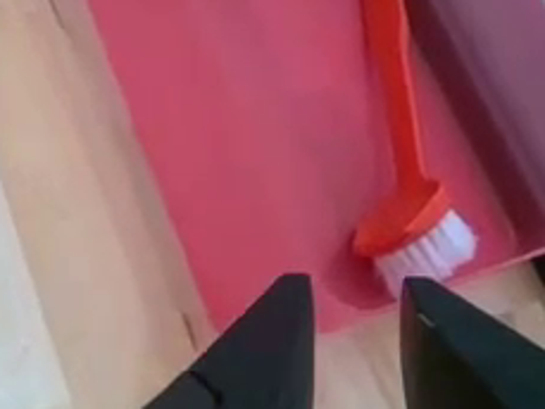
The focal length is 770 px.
Who's farther from the camera here, the red bin at column 234, row 150 or the red brush at column 398, row 101? Answer: The red brush.
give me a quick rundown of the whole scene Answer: An orange-red brush with white bristles is lying in a pinkish-red tray or bin, with a purplish side along the right. The tray sits on a pale wood-look surface. Two dark gripper fingers reach in from the bottom of the view, with nothing held between them.
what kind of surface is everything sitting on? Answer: A light wood-look surface
Estimate the distance from the camera to the spot at column 539, row 67. Answer: About 35.6 centimetres.
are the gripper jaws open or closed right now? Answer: Open
